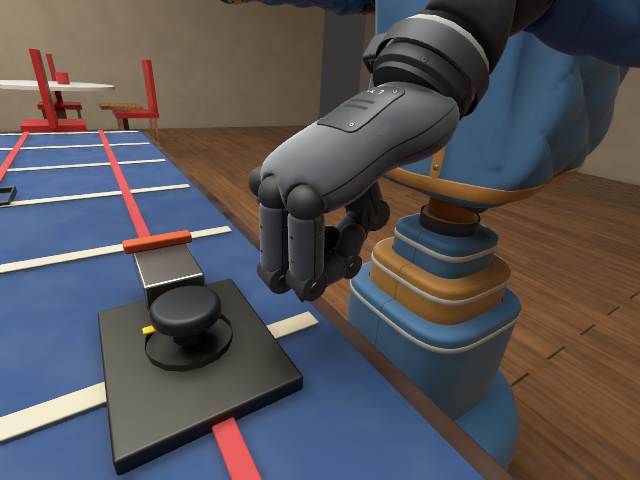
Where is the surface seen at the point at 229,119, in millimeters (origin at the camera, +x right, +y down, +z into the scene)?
(-1647, -2193, 6230)

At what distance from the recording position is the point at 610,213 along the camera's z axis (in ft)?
9.763

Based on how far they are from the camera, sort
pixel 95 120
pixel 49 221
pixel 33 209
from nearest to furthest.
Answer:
1. pixel 49 221
2. pixel 33 209
3. pixel 95 120

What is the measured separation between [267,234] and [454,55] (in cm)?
12.8

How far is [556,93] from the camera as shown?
45.8cm

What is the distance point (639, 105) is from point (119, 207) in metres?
5.352

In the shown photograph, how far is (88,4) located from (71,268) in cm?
611.6

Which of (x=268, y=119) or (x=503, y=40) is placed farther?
(x=268, y=119)

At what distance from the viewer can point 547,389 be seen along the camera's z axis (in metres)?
1.174

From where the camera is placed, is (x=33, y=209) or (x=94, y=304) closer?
(x=94, y=304)

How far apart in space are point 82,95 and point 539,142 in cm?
617.3

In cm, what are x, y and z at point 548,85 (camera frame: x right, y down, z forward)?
(30.7, -20.8, 46.0)

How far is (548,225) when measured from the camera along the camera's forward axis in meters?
2.618

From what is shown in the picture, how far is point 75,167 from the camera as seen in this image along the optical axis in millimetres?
610

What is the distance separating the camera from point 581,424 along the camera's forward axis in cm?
105.7

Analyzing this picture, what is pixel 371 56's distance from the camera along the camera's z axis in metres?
0.266

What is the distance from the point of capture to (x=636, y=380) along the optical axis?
1.235 m

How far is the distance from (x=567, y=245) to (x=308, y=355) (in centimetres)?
265.2

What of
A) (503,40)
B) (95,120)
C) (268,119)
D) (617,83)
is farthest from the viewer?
(268,119)

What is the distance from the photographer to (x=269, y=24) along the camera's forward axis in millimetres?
5970

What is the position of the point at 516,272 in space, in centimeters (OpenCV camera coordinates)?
(109.9, 18.2, 191.4)

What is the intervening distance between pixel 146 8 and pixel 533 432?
252.74 inches

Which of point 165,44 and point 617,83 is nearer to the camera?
point 617,83
